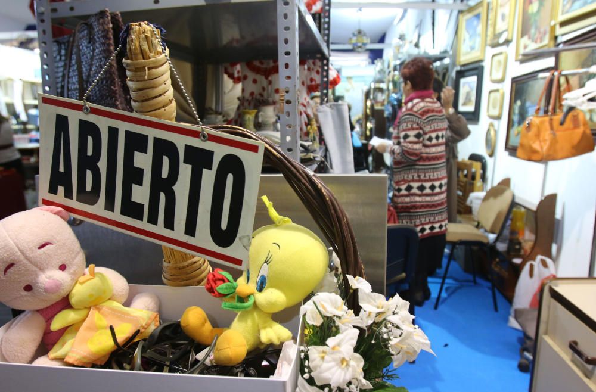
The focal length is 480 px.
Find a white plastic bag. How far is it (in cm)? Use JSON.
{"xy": [530, 285], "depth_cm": 260.7}
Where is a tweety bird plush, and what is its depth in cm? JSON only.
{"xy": [263, 289], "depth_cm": 68.9}
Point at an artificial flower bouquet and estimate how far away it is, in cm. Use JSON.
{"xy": [357, 341], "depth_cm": 63.3}
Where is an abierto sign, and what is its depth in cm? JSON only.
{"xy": [150, 178], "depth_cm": 70.0}
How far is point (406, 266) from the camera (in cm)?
232.0
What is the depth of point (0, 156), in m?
3.208
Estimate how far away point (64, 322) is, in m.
0.695
